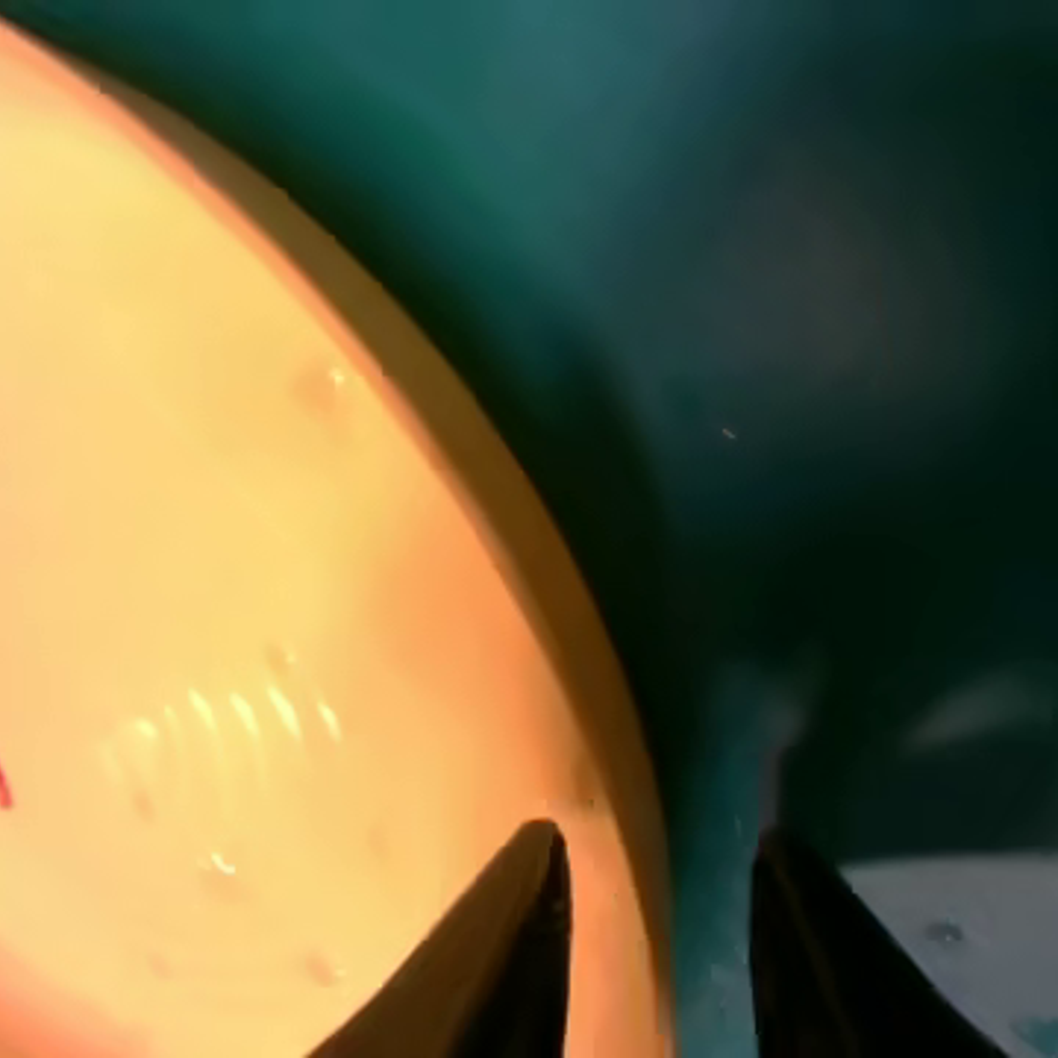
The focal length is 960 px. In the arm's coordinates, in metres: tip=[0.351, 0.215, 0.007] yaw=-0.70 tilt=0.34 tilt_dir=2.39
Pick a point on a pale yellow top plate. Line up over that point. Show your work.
Pale yellow top plate: pixel (130, 498)
Spot straight below the gripper: (688, 806)
Offset right in the image ≈ -0.071 m
Offset up in the image ≈ 0.027 m
Image right, in the arm's axes = (cos(yaw), sin(yaw)) = (cos(-0.70), sin(-0.70)) = (0.765, -0.644)
Image up, in the arm's axes = (-sin(yaw), cos(yaw)) = (0.644, 0.765)
Move = offset right × image right + offset up × image up = -0.071 × (0.765, -0.644) + 0.027 × (0.644, 0.765) = (-0.037, 0.066) m
Goal = tip + move = (0.351, 0.215) + (-0.037, 0.066) = (0.314, 0.281) m
Length of the move = √((-0.037)² + 0.066²) = 0.076 m
Lined up already (within 0.02 m)? 0.076 ≥ 0.02, so no
